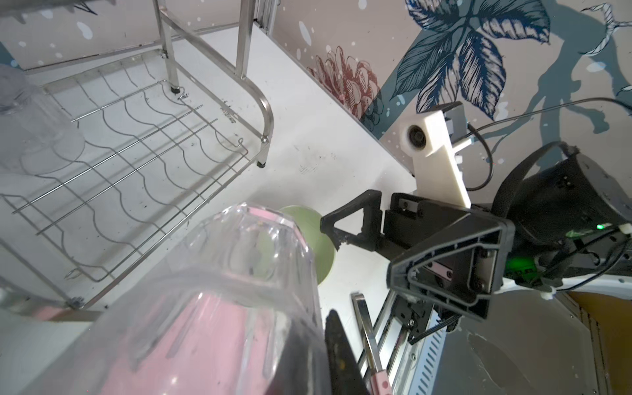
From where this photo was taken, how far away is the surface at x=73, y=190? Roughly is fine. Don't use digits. Thirteen inches
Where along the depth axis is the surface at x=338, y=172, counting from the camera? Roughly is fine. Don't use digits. Twenty-one inches
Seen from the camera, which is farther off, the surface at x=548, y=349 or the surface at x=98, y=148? The surface at x=548, y=349
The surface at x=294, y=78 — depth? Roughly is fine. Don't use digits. Twenty-five inches
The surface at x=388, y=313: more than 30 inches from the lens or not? No
